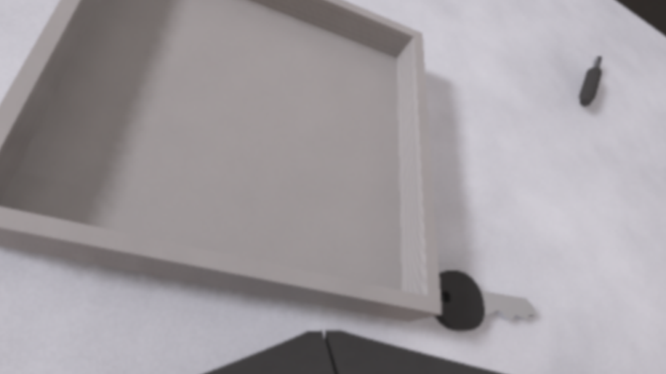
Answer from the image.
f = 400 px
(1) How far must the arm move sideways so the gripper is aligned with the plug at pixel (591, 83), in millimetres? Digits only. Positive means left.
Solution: -148
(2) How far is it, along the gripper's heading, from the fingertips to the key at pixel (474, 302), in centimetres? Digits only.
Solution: 2.7
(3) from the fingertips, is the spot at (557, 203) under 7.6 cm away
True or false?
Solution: False.
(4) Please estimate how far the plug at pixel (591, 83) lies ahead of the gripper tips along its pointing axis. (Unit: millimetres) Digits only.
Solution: 121
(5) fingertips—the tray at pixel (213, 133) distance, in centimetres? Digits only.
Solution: 7.0
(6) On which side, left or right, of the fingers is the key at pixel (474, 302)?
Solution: right
